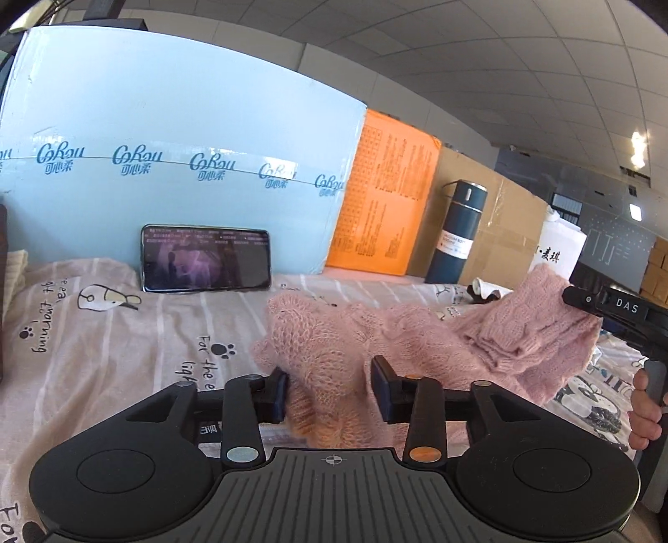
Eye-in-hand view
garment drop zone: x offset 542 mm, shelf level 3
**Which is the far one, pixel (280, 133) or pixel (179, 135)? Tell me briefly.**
My answer is pixel (280, 133).

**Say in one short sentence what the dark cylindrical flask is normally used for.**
It is normally used for carrying drinks and keeping them hot or cold.

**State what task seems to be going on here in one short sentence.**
Grippers seem to be handling a piece of knitted fabric, perhaps to fold or spread it out.

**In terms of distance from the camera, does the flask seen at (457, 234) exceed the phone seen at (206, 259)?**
yep

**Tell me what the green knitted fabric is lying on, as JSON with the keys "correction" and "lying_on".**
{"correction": "The knitted fabric is pink, not green.", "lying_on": "a pale patterned cloth"}

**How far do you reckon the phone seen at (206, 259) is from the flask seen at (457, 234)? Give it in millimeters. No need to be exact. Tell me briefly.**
Best guess: 446 mm.

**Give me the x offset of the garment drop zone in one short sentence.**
The x offset of the garment drop zone is 542 mm.

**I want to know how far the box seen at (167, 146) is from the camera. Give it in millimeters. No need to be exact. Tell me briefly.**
Close to 270 mm.

